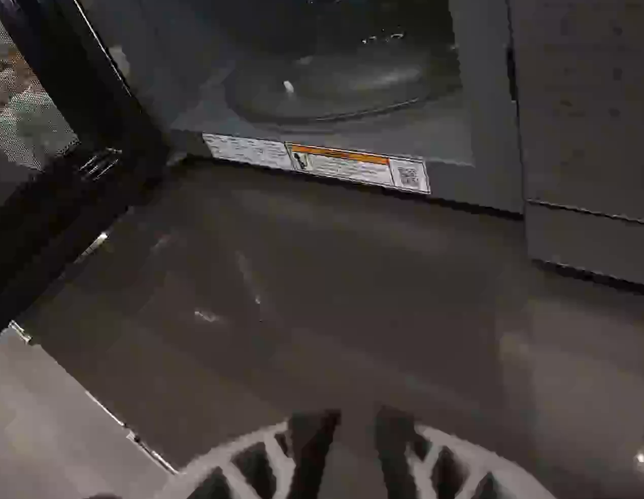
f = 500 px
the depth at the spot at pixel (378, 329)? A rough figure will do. approximately 12 inches
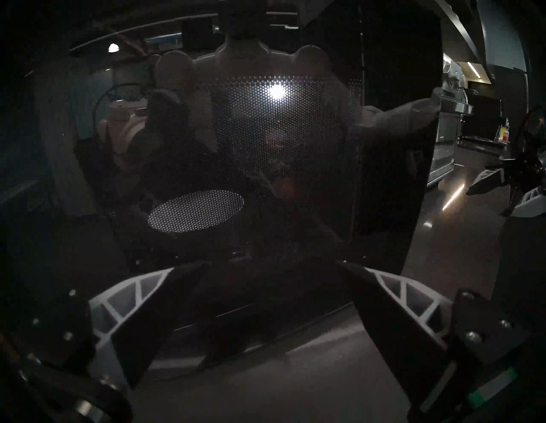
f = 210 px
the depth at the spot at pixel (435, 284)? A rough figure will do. approximately 10 inches
